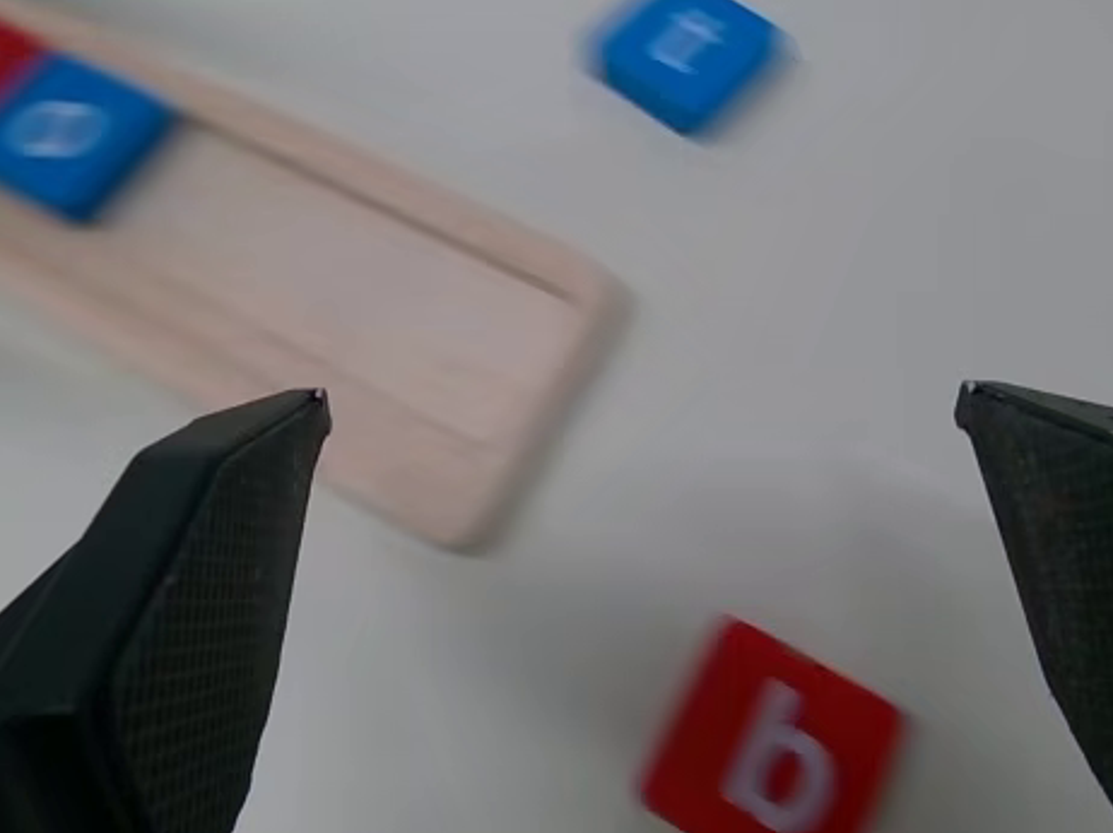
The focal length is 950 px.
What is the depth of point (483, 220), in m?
0.194
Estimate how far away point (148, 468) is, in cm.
7.6
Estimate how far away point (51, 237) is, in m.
0.199
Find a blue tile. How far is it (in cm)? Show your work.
Pixel: (63, 143)
Edges: (18, 191), (117, 78)
Span in pixels = √((117 - 18)² + (191 - 78)²) = 150 px
Real span ≈ 3.2 cm
Depth = focal length · real span / span in pixels = 950 · 3.2 / 150 = 20.3 cm
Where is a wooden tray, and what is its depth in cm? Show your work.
Pixel: (271, 258)
Edges: (137, 365), (276, 115)
Span in pixels = √((276 - 137)² + (365 - 115)²) = 286 px
Real span ≈ 6.1 cm
Depth = focal length · real span / span in pixels = 950 · 6.1 / 286 = 20.3 cm
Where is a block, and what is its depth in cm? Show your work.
Pixel: (769, 769)
Edges: (678, 714), (870, 813)
Span in pixels = √((870 - 678)² + (813 - 714)²) = 216 px
Real span ≈ 3.0 cm
Depth = focal length · real span / span in pixels = 950 · 3.0 / 216 = 13.2 cm
